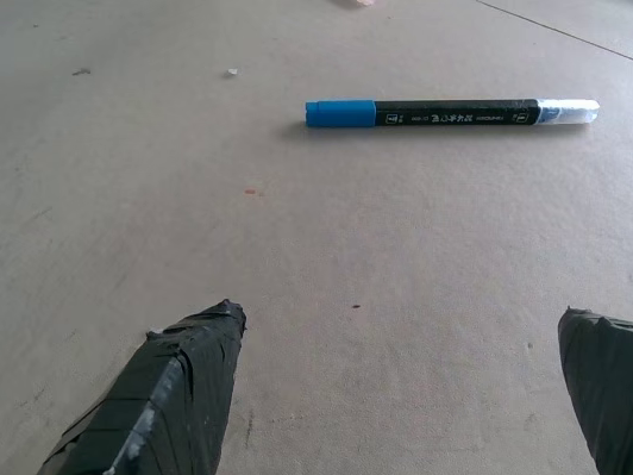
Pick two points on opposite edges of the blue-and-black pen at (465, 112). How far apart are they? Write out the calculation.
True span ≈ 14.4 cm
Edge pixels: (306, 114), (597, 112)
Span in the image = √((597 − 306)² + (114 − 112)²) = 291 px
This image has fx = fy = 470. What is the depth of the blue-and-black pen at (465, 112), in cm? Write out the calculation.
Distance = focal length × true span ÷ span in the image = 470 × 14.4 ÷ 291 = 23.3 cm
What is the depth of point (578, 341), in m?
0.09
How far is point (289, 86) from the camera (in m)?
0.23
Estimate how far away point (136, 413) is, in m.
0.06
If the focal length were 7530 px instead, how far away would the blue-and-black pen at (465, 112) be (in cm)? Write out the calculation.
Distance = focal length × true span ÷ span in the image = 7530 × 14.4 ÷ 291 = 372.6 cm
